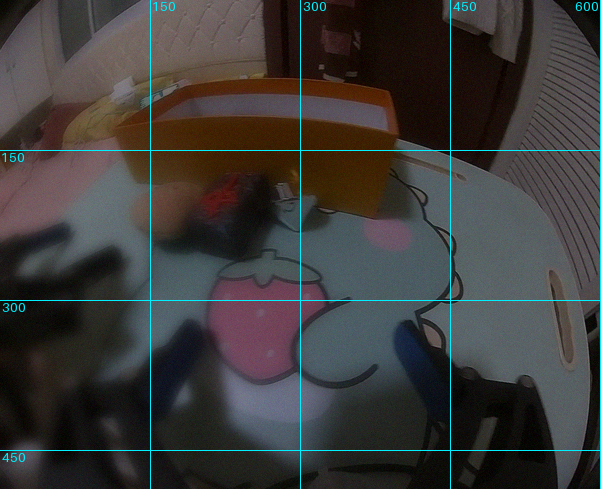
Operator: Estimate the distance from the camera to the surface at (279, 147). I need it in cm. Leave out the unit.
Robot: 14.2
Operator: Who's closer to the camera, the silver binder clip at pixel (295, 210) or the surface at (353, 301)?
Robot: surface at (353, 301)
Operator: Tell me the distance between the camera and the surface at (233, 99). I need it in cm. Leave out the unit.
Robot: 23.7
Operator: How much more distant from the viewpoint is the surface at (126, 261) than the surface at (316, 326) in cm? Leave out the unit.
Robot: 2.3
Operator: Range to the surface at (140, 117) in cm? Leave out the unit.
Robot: 18.0
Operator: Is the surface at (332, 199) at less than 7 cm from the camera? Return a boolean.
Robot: False
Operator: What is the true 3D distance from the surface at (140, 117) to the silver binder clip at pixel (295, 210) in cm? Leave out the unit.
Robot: 19.5
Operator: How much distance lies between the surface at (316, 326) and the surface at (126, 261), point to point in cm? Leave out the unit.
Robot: 13.9
